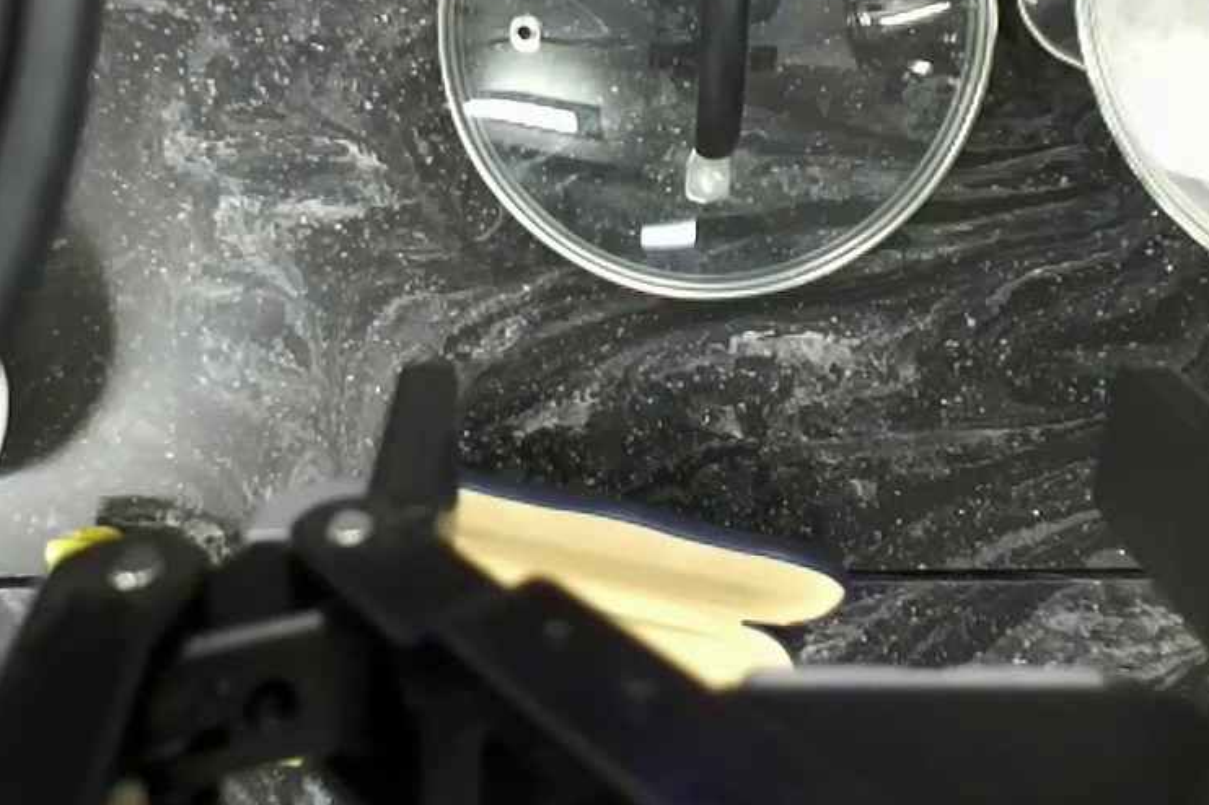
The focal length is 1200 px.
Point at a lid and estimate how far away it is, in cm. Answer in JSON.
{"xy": [719, 15], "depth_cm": 31.1}
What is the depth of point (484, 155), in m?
0.39
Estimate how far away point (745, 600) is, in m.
0.39
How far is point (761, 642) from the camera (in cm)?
41.1
